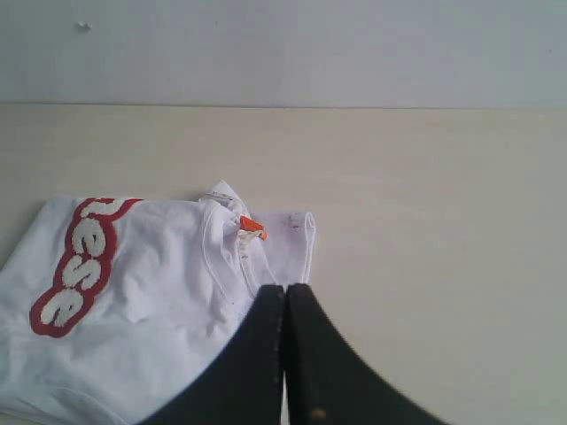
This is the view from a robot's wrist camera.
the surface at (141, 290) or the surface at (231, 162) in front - the surface at (141, 290)
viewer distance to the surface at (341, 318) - 15.9 inches
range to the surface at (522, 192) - 18.5 inches
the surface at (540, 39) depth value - 18.4 inches
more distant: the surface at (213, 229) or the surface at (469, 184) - the surface at (469, 184)
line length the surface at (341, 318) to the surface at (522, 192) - 9.5 inches
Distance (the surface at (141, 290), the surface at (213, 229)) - 3.5 inches
